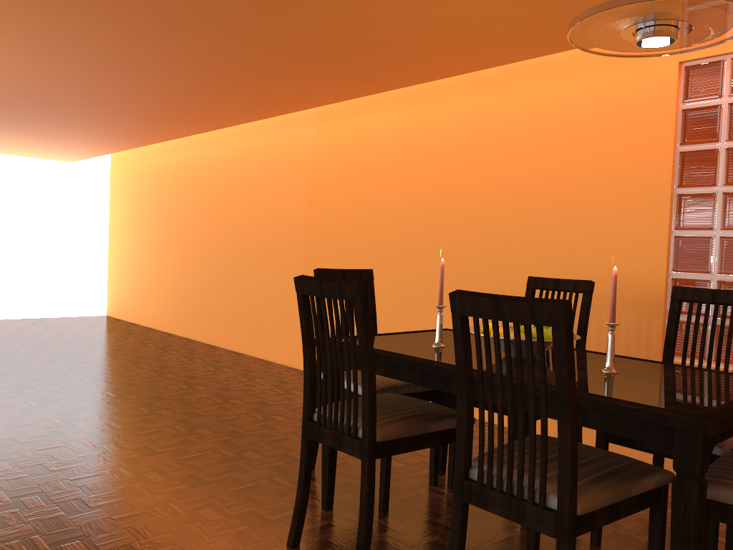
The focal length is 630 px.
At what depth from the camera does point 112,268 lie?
725 centimetres

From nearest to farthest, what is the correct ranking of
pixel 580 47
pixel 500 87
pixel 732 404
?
pixel 732 404, pixel 580 47, pixel 500 87

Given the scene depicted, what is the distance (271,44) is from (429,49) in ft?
2.15

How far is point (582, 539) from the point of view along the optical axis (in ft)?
6.54

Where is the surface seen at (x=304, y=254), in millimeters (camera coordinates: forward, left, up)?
(4550, 444, 146)

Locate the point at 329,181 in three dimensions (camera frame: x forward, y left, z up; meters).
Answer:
(4.34, 0.25, 0.64)

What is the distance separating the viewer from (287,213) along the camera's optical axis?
4.71 m

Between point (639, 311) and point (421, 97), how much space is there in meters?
1.76

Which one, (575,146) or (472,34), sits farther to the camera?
(575,146)

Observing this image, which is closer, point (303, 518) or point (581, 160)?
point (303, 518)

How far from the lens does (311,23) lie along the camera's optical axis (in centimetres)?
237

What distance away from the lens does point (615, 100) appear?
9.33 feet

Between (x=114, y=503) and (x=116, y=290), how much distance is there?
5.45 m

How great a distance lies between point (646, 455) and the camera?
8.97ft

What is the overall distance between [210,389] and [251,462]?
137cm

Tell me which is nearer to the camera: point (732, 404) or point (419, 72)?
point (732, 404)

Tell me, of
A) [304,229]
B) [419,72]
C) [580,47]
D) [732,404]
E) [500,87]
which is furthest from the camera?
[304,229]

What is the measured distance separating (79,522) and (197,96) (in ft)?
7.95

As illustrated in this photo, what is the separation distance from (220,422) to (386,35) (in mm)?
1963

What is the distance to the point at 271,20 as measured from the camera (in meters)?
2.35

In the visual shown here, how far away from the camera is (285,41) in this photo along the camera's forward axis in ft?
8.47

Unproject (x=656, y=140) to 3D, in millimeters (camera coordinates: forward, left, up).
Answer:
(2708, -1238, 576)

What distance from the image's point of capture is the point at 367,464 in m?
1.66
